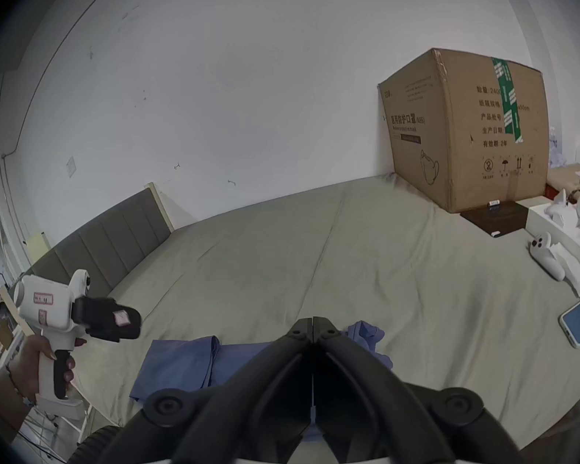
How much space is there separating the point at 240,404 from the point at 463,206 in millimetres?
714

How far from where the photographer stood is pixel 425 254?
39.9cm

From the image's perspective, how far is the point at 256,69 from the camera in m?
0.878

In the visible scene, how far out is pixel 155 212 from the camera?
1.226 meters

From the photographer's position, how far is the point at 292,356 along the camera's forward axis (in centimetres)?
7.5

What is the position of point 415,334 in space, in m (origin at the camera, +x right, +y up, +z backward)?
(0.190, -0.159, -0.255)

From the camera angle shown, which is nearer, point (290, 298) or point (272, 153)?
point (290, 298)

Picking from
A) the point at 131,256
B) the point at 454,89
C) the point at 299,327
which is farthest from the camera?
the point at 131,256

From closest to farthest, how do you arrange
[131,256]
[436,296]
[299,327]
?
[299,327] → [436,296] → [131,256]

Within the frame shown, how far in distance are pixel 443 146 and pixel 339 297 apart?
51.9 centimetres

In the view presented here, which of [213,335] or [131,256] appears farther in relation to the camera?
[131,256]

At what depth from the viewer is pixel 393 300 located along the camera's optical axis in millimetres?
330

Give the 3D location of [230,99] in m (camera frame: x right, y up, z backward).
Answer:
(-0.339, 0.720, -0.966)

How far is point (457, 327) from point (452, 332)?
1.4cm

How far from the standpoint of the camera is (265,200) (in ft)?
4.007

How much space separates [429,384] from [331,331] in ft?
0.774

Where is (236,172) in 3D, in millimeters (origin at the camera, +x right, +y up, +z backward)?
(-317, 344, -1160)

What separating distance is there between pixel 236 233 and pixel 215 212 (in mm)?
512

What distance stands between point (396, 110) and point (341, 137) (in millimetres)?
336

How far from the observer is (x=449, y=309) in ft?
0.858

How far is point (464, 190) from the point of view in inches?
18.41

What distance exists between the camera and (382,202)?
704 millimetres

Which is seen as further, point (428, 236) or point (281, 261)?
point (281, 261)
